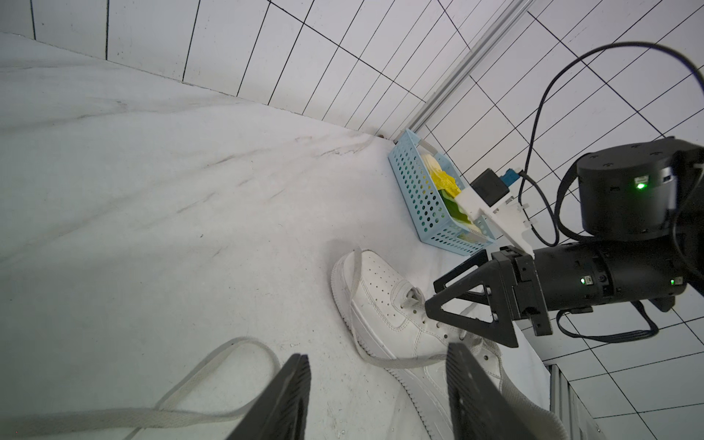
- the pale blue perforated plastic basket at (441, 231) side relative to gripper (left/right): right
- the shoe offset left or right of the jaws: right by 4.2 centimetres
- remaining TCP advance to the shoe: 11.4 centimetres
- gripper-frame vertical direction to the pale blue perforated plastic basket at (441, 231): down
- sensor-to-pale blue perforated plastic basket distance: 48.4 centimetres
